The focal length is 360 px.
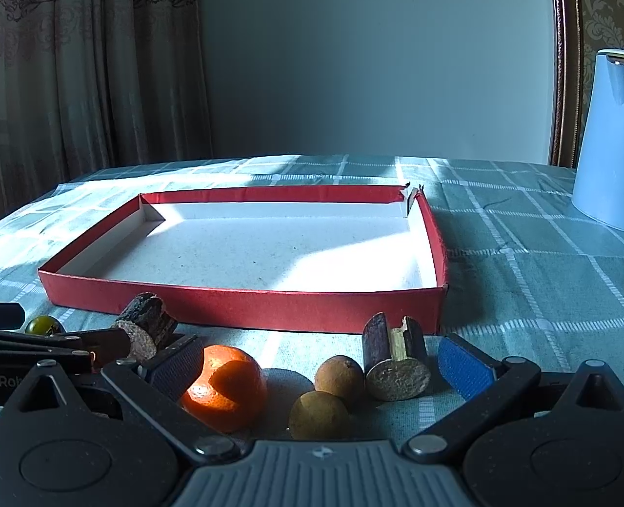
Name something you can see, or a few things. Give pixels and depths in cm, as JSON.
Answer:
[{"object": "orange", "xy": [225, 387], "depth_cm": 15.5}, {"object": "sugarcane stub", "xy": [147, 323], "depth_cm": 20.2}, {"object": "green tomato", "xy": [43, 325], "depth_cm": 19.1}, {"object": "red tray", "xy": [248, 308], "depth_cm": 22.2}]

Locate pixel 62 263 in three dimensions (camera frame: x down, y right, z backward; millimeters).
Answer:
(10, -228, -278)

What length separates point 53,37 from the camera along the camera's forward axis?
0.692m

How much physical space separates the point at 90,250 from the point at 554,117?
3.431ft

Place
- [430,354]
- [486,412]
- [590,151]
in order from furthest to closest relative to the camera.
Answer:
[590,151] > [430,354] > [486,412]

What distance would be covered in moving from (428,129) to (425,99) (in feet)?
0.318

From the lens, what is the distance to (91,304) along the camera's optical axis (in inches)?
9.77

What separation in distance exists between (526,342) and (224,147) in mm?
1370

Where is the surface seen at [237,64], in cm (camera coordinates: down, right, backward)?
(-69.8, -28.0, -120.6)

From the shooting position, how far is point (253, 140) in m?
1.321

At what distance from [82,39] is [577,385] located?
1.163 meters

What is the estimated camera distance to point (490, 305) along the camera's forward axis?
239 millimetres

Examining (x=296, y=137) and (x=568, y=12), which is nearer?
(x=568, y=12)

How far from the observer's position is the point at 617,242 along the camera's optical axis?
1.020 feet

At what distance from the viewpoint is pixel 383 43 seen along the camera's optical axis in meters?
0.987

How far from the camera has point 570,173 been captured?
1.852 ft

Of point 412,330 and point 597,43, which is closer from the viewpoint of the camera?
point 412,330

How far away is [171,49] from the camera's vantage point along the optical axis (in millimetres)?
1111
